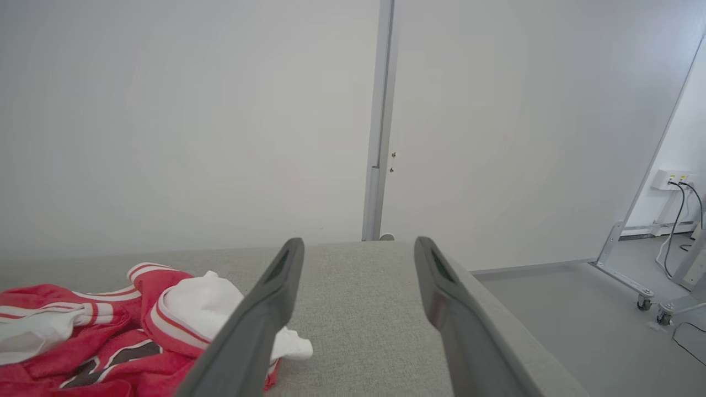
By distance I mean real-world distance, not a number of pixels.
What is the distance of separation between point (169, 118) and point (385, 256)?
1.472 ft

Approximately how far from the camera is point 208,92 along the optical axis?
0.482 meters

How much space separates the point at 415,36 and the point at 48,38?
0.628 metres

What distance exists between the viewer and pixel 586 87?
720 mm

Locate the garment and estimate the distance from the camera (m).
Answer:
[110, 330], 0.211 m

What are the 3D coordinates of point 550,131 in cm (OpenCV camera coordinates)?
(55.0, -18.4, 74.7)

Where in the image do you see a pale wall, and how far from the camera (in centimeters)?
(193, 110), 48.6 centimeters

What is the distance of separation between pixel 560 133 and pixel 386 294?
74.0 cm

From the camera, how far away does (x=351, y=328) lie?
0.972ft

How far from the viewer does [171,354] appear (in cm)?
19.8

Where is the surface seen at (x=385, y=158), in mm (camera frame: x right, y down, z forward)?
(81, -93, 648)

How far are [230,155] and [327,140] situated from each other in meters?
0.192

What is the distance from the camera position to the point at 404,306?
339 mm

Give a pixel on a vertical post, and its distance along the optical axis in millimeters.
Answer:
(380, 110), 591 millimeters

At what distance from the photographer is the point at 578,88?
2.348 ft

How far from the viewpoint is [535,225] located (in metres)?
0.877

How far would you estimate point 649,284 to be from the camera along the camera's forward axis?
109.6 cm

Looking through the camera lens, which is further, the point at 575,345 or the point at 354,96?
the point at 575,345

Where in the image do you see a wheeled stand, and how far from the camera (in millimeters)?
[622, 279], 1027 millimeters

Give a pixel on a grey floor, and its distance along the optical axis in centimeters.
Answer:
(579, 309), 97.8 centimeters

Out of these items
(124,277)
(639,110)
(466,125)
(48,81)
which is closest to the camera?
(124,277)

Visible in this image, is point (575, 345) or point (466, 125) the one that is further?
point (575, 345)
